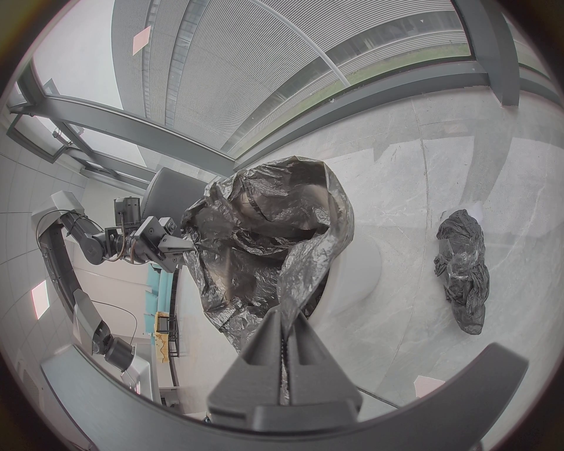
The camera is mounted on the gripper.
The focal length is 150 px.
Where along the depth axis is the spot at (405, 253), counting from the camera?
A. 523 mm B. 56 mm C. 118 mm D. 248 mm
D.
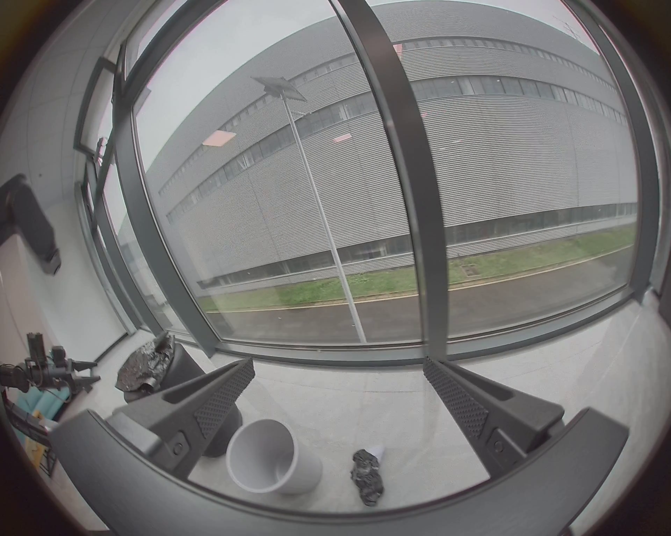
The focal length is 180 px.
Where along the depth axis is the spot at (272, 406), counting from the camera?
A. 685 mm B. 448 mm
A.
